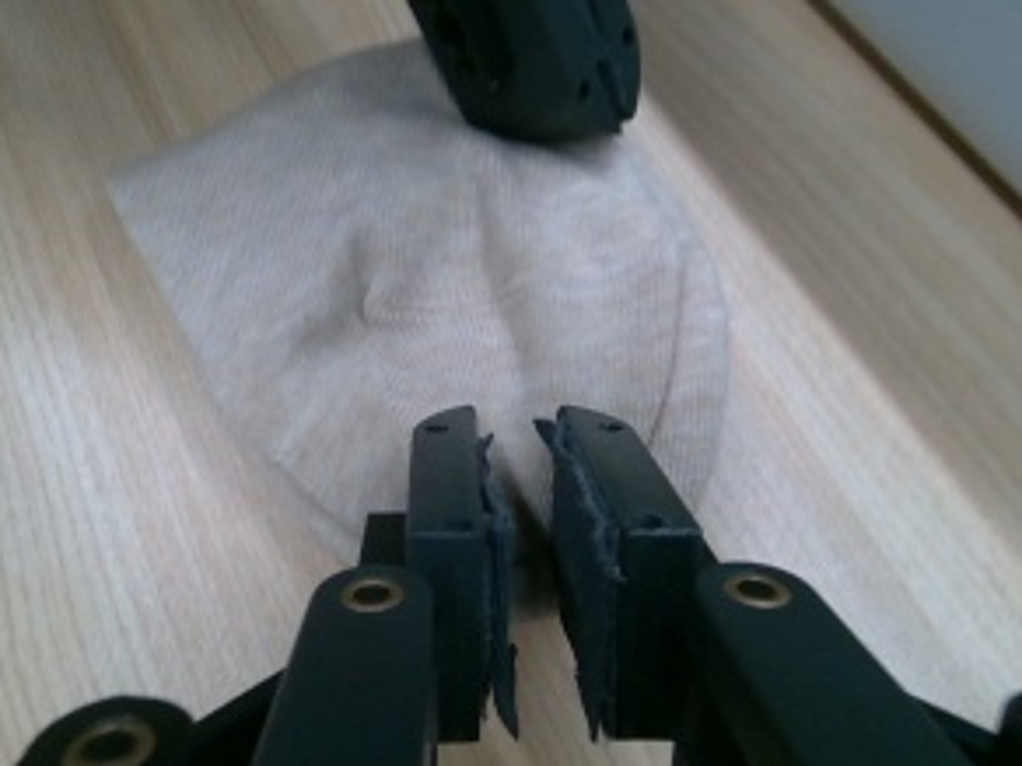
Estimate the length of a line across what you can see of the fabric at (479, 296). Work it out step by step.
Actual size ≈ 7.0 cm
Edge pixels: (233, 424), (671, 197)
Size in the image = √((671 - 233)² + (424 - 197)²) = 493 px
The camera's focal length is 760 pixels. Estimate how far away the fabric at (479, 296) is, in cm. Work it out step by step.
Depth = focal length × actual size / size in the image = 760 × 7.0 / 493 = 10.8 cm
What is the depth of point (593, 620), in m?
0.073
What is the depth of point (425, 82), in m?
0.121
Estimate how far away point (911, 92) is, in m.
0.153
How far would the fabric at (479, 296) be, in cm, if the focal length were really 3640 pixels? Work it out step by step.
Depth = focal length × actual size / size in the image = 3640 × 7.0 / 493 = 51.7 cm
